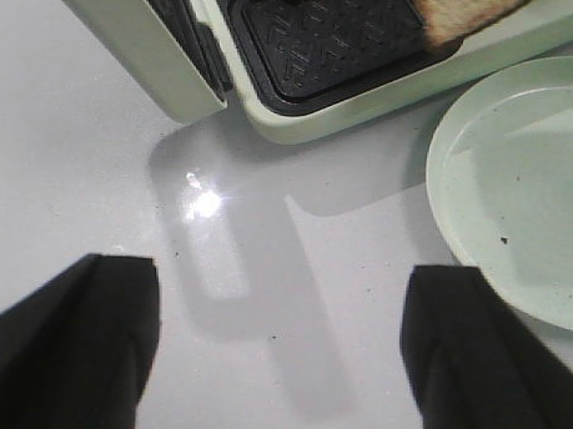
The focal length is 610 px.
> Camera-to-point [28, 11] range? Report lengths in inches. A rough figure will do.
21 inches, roughly.
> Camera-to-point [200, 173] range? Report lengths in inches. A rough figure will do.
17 inches, roughly.
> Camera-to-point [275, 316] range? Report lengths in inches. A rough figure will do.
15 inches, roughly.
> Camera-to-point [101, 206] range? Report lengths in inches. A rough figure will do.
17 inches, roughly.
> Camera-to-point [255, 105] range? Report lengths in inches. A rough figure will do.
15 inches, roughly.
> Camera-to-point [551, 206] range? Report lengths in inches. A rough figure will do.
15 inches, roughly.
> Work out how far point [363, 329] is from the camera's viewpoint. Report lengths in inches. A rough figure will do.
Maybe 14 inches.
